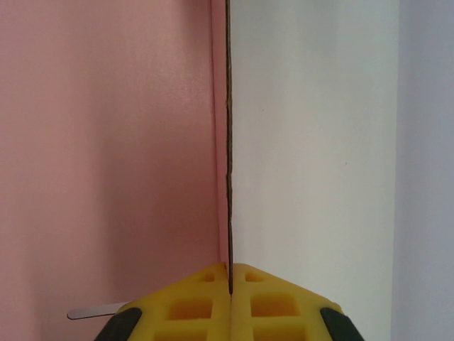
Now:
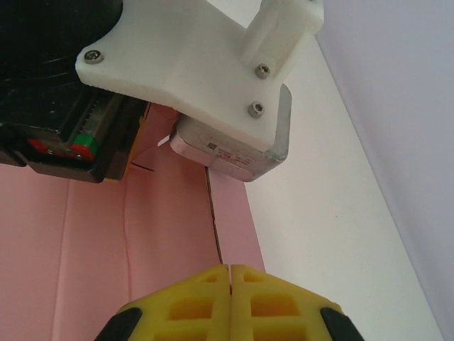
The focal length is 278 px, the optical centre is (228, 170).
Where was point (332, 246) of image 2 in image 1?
[330, 195]
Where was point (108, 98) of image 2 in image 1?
moved
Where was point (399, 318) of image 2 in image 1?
[364, 278]
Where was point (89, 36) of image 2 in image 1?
moved
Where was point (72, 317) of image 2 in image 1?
out of view
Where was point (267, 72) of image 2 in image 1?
moved
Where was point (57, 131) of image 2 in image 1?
moved
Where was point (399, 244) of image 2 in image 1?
[391, 205]
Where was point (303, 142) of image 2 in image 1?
[339, 54]
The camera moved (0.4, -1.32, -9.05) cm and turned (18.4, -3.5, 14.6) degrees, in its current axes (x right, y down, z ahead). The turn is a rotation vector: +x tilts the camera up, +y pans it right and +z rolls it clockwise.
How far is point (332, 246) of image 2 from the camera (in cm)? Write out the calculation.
Match in image 1: (330, 195)
Lens distortion: small
Without the rotation = (330, 195) rotated by (-18.4, 3.5, -14.6) degrees = (373, 259)
Disparity in x = 373 − 332 = 41 px
Pixels from centre = 373 − 228 = 145 px
Depth = (focal length × move right − pixels from centre × move ahead) ÷ disparity = (278 × 0.4 − 145 × (-9.05)) ÷ 41 = (111.2 − (-1312.25)) ÷ 41 = 1423.45 ÷ 41 = 34.7 cm
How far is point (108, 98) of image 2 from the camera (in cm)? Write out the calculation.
Match in image 1: it moved, so can't triangulate
Estimated depth ≈ 9.8 cm
